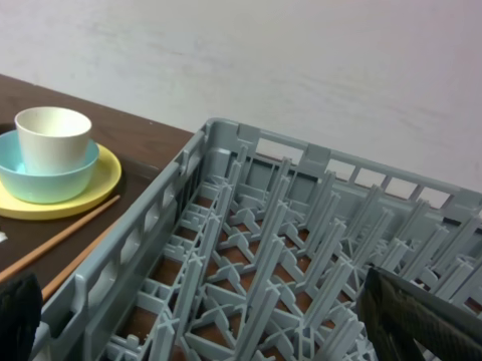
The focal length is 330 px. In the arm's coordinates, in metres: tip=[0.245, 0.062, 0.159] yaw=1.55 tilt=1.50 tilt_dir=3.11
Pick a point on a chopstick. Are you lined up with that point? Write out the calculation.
Chopstick: at (29, 259)
Where the gripper would land if it went straight down: below the picture
Error right in the picture: about -0.127 m
Error up in the picture: about 0.155 m
Picture right, in the arm's axes = (cos(yaw), sin(yaw)) = (cos(1.55), sin(1.55)) = (0.021, 1.000)
Picture up, in the arm's axes = (-sin(yaw), cos(yaw)) = (-1.000, 0.021)
Move = error right * picture right + error up * picture up = -0.127 * (0.021, 1.000) + 0.155 * (-1.000, 0.021) = (-0.158, -0.124) m
New position = tip + move = (0.245, 0.062) + (-0.158, -0.124) = (0.087, -0.062) m
Distance to move = sqrt((-0.158)^2 + (-0.124)^2) = 0.201 m
Lined up (within 0.02 m)? 0.201 >= 0.02, so no
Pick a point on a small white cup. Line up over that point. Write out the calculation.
Small white cup: at (60, 150)
Where the gripper would land if it went straight down: below the picture
Error right in the picture: about -0.129 m
Error up in the picture: about 0.242 m
Picture right, in the arm's axes = (cos(yaw), sin(yaw)) = (cos(1.55), sin(1.55)) = (0.021, 1.000)
Picture up, in the arm's axes = (-sin(yaw), cos(yaw)) = (-1.000, 0.021)
Move = error right * picture right + error up * picture up = -0.129 * (0.021, 1.000) + 0.242 * (-1.000, 0.021) = (-0.245, -0.124) m
New position = tip + move = (0.245, 0.062) + (-0.245, -0.124) = (0.000, -0.062) m
Distance to move = sqrt((-0.245)^2 + (-0.124)^2) = 0.275 m
Lined up to begin with (within 0.02 m)? 0.275 >= 0.02, so no
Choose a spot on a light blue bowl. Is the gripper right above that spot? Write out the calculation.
Light blue bowl: at (51, 189)
Where the gripper would land if it went straight down: below the picture
Error right in the picture: about -0.137 m
Error up in the picture: about 0.233 m
Picture right, in the arm's axes = (cos(yaw), sin(yaw)) = (cos(1.55), sin(1.55)) = (0.021, 1.000)
Picture up, in the arm's axes = (-sin(yaw), cos(yaw)) = (-1.000, 0.021)
Move = error right * picture right + error up * picture up = -0.137 * (0.021, 1.000) + 0.233 * (-1.000, 0.021) = (-0.236, -0.132) m
New position = tip + move = (0.245, 0.062) + (-0.236, -0.132) = (0.009, -0.070) m
Distance to move = sqrt((-0.236)^2 + (-0.132)^2) = 0.270 m
Lined up (within 0.02 m)? 0.270 >= 0.02, so no
